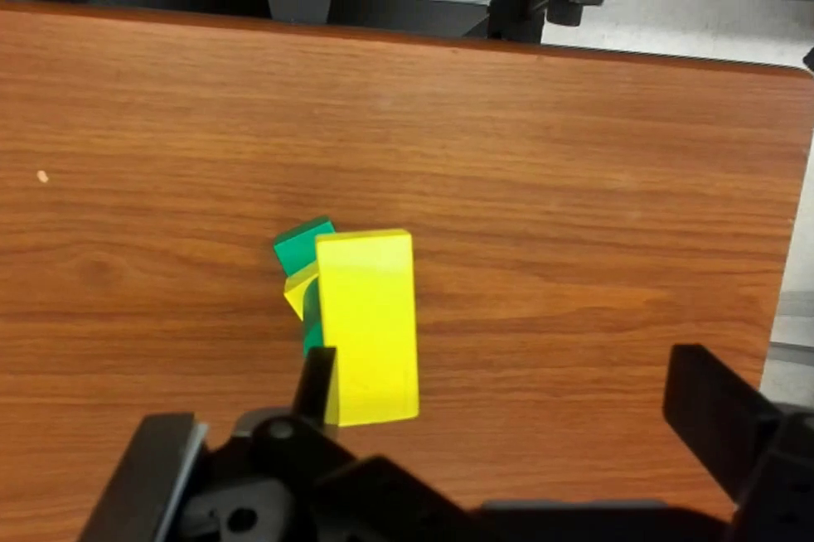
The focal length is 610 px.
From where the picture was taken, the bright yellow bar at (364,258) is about 16 cm away.
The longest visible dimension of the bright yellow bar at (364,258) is 6 cm.
